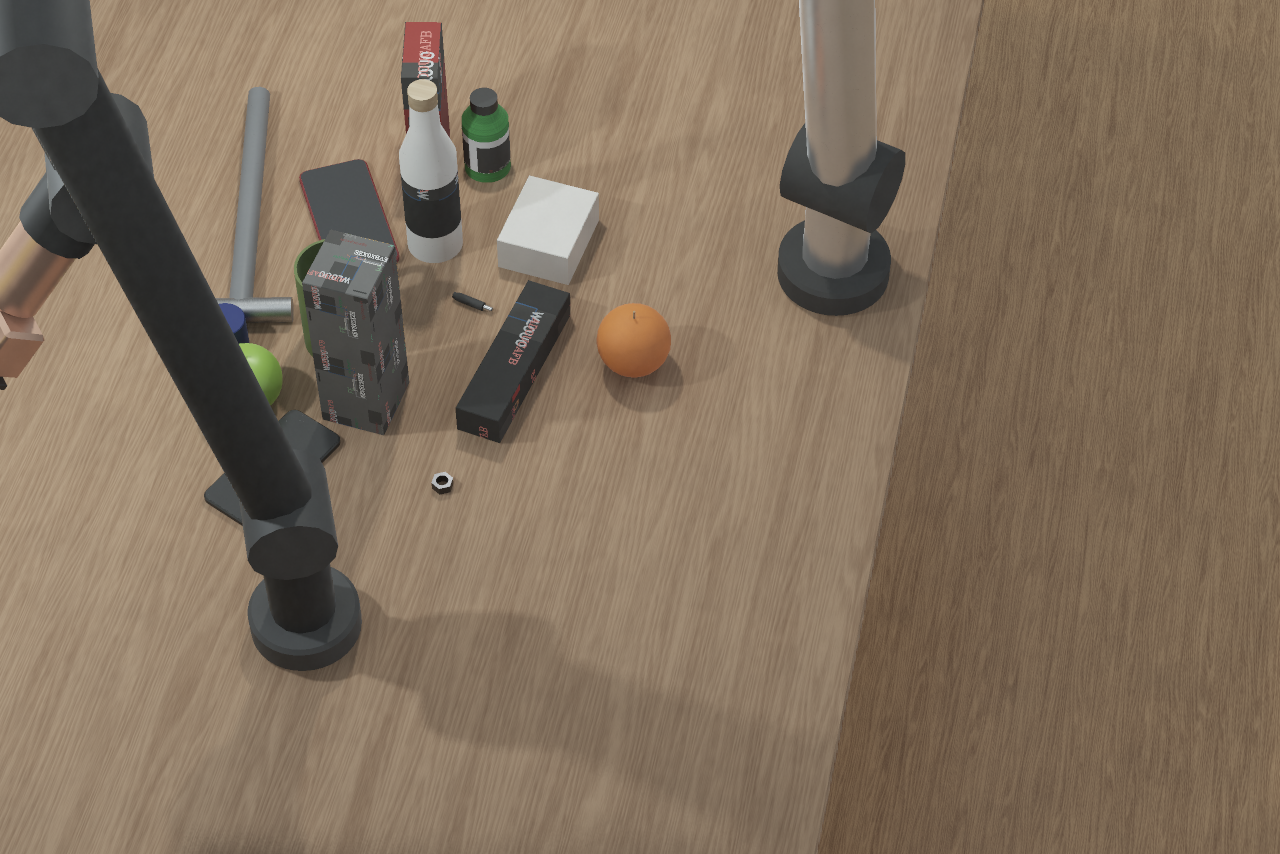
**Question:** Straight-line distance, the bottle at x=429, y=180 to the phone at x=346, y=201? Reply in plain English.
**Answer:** About 0.18 meters apart.

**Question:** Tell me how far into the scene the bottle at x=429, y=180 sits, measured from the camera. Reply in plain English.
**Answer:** Somewhere near 2.66 meters.

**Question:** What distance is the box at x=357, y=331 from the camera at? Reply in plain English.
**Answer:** Close to 2.49 meters.

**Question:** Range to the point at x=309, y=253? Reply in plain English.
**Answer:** Roughly 2.63 meters from the viewpoint.

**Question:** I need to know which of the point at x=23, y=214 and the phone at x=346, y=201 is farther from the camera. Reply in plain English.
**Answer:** The phone at x=346, y=201 is deeper.

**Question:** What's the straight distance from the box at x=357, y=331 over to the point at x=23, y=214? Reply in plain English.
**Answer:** Approximately 0.53 meters.

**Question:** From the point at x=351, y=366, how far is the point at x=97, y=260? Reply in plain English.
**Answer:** About 0.39 meters.

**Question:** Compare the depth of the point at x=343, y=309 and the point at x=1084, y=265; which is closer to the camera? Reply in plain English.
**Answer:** It looks like the point at x=343, y=309 is nearer.

